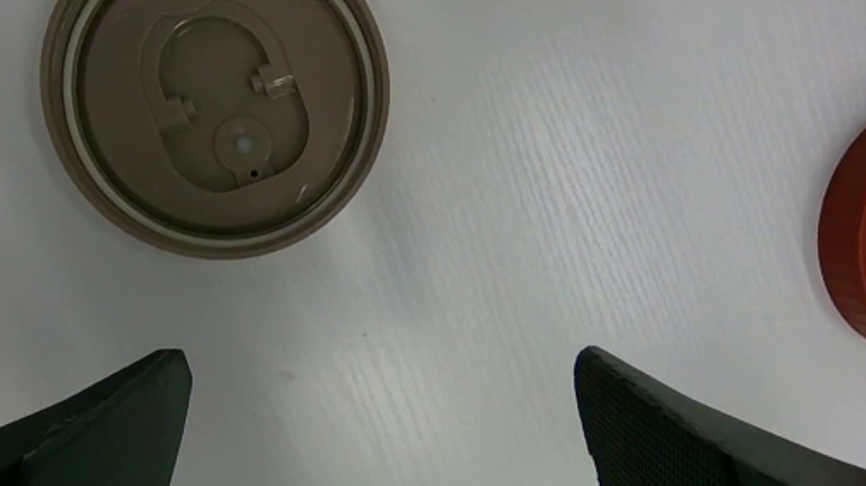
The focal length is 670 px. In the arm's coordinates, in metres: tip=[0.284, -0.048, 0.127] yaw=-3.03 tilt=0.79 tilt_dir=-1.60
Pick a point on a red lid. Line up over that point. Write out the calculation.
Red lid: pixel (865, 236)
Spot straight below the gripper: (339, 303)
Gap right in the image ≈ 0.214 m
Gap up in the image ≈ 0.024 m
Image right, in the arm's axes = (cos(yaw), sin(yaw)) = (cos(-3.03), sin(-3.03)) = (-0.994, -0.111)
Image up, in the arm's axes = (-sin(yaw), cos(yaw)) = (0.111, -0.994)
Move = gap right × image right + gap up × image up = 0.214 × (-0.994, -0.111) + 0.024 × (0.111, -0.994) = (-0.210, -0.048) m
Target = tip + move = (0.284, -0.048) + (-0.210, -0.048) = (0.074, -0.096) m
Distance to move = √((-0.210)² + (-0.048)²) = 0.215 m
Lined up before the move (within 0.02 m)? 0.215 ≥ 0.02, so no
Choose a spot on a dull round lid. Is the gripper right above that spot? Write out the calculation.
Dull round lid: pixel (215, 79)
Spot straight below the gripper: (339, 303)
Gap right in the image ≈ -0.044 m
Gap up in the image ≈ 0.082 m
Image right, in the arm's axes = (cos(yaw), sin(yaw)) = (cos(-3.03), sin(-3.03)) = (-0.994, -0.111)
Image up, in the arm's axes = (-sin(yaw), cos(yaw)) = (0.111, -0.994)
Move = gap right × image right + gap up × image up = -0.044 × (-0.994, -0.111) + 0.082 × (0.111, -0.994) = (0.053, -0.077) m
Target = tip + move = (0.284, -0.048) + (0.053, -0.077) = (0.337, -0.125) m
Distance to move = √(0.053² + (-0.077)²) = 0.093 m
Lined up (within 0.02 m)? 0.093 ≥ 0.02, so no
